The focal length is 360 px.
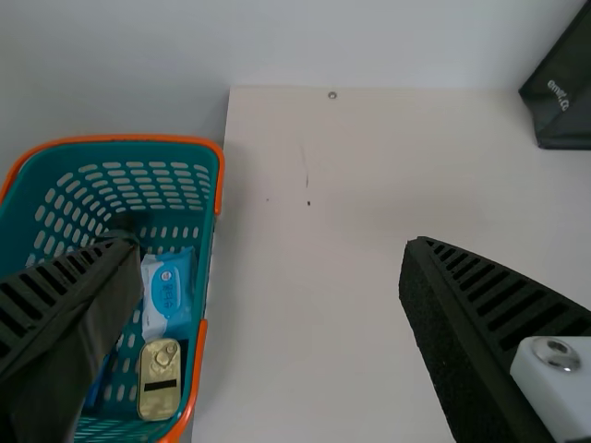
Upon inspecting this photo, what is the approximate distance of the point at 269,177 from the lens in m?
0.520

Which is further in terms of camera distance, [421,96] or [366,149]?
[421,96]

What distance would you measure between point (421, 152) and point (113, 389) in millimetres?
572

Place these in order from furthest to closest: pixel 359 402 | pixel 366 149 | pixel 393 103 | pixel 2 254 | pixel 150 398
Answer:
pixel 393 103, pixel 366 149, pixel 150 398, pixel 2 254, pixel 359 402

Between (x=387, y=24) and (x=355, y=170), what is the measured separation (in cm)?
21.0

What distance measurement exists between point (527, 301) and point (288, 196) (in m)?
0.435

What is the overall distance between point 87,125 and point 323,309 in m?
0.562

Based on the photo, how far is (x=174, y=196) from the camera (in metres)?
0.599

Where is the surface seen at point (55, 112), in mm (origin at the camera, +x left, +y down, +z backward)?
(431, -187, -641)

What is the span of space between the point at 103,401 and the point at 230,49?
544 mm

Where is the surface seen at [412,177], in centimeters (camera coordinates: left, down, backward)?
(-16.9, -5.5, -52.2)

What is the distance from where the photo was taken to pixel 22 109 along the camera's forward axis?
628 millimetres

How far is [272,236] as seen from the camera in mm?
478

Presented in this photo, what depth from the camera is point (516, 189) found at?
1.685 ft

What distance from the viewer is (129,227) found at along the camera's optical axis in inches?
23.43

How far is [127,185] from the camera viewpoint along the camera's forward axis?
22.52 inches

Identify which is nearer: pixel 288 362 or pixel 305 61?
pixel 288 362

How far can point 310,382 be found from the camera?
397mm

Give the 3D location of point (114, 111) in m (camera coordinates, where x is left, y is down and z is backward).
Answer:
(0.326, -0.188, -0.642)

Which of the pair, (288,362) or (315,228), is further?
(315,228)

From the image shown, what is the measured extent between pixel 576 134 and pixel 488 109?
12.8cm

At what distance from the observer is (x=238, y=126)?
562 mm

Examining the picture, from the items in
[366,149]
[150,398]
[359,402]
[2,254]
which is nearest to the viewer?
[359,402]
